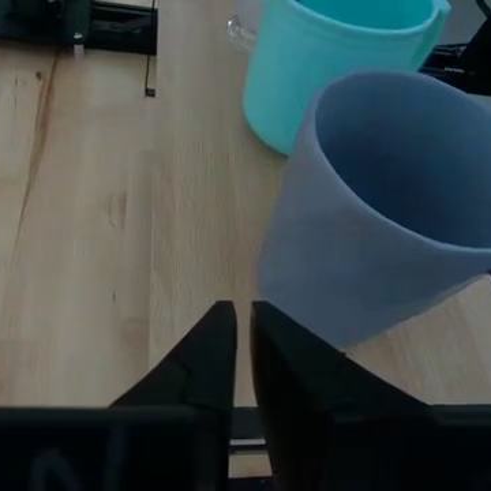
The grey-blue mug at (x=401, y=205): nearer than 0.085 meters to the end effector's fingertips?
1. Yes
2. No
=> 2
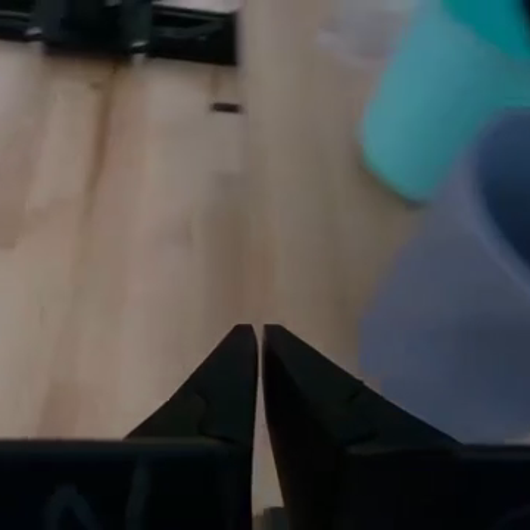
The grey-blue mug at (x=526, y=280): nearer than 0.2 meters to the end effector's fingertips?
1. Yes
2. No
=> 1
